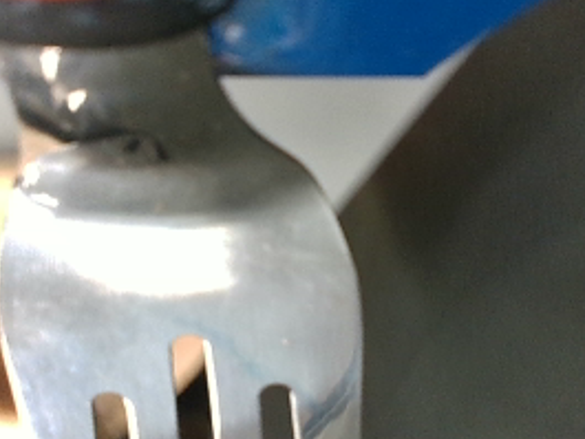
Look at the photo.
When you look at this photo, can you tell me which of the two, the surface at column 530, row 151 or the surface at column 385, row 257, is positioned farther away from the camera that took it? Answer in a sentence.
The surface at column 385, row 257 is the more distant one.
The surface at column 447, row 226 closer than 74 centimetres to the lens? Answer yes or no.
yes
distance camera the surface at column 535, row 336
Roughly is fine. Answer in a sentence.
I'd estimate 33 centimetres.
